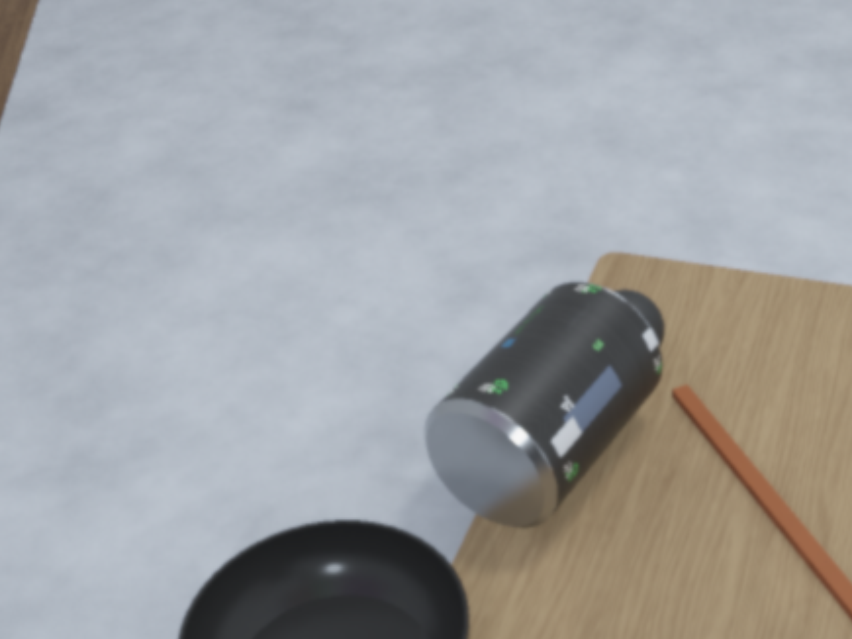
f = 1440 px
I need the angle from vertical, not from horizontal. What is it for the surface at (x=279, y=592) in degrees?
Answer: 45°.
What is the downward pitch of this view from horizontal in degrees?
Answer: 38°.
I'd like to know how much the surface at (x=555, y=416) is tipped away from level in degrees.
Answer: 45°.
